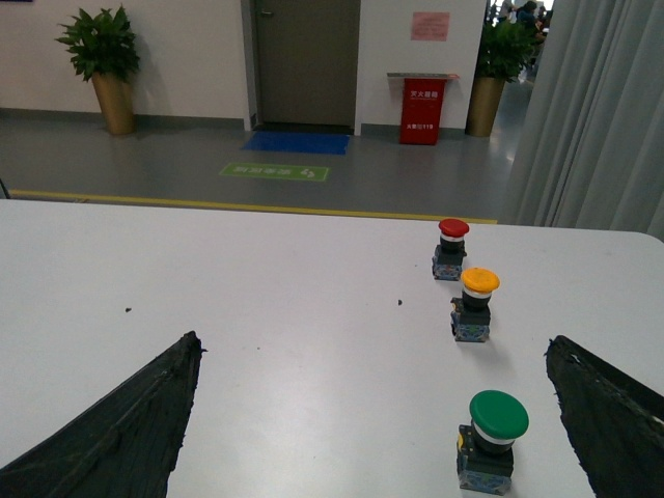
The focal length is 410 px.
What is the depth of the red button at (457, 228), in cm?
49.5
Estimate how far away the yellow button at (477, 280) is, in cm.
39.9
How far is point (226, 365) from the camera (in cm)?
40.3
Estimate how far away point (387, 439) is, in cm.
33.7
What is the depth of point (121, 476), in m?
0.068
